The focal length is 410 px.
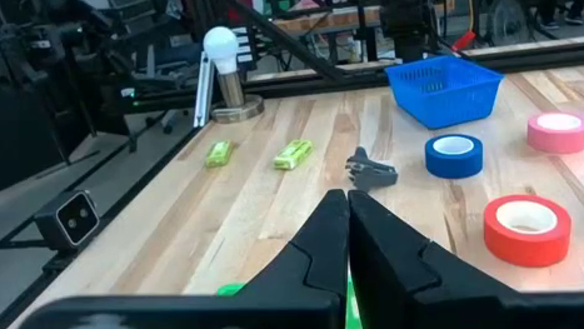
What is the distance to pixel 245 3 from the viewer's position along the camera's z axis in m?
0.715

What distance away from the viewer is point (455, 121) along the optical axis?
51.7 cm

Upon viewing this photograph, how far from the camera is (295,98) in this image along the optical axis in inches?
29.58

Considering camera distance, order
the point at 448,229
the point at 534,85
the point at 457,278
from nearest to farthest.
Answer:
the point at 457,278 → the point at 448,229 → the point at 534,85

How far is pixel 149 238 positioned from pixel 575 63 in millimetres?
695

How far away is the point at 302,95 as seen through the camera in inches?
29.95

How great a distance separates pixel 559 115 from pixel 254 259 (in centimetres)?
37.4

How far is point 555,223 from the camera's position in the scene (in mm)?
302

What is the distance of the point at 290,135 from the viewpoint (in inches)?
23.84

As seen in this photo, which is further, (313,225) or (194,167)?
(194,167)

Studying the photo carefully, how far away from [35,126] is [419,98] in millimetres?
2425

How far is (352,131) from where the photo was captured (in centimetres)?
57.4

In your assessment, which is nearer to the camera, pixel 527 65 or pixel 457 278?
pixel 457 278

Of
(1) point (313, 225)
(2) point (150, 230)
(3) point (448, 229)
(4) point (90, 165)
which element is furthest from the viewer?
(4) point (90, 165)

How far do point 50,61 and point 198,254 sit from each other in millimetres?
449

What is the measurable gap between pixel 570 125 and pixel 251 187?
0.361m

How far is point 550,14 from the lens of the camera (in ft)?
11.528

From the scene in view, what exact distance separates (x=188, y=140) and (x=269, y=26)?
0.247 metres

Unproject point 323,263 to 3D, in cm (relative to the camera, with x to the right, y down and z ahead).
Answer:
(0.5, 1.6, 6.8)

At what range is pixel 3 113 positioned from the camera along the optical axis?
2.188m

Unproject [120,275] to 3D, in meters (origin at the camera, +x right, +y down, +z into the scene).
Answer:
(-0.156, 0.101, 0.386)

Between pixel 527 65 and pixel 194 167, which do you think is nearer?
pixel 194 167

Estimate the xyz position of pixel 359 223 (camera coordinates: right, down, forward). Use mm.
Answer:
(14, 12, 87)
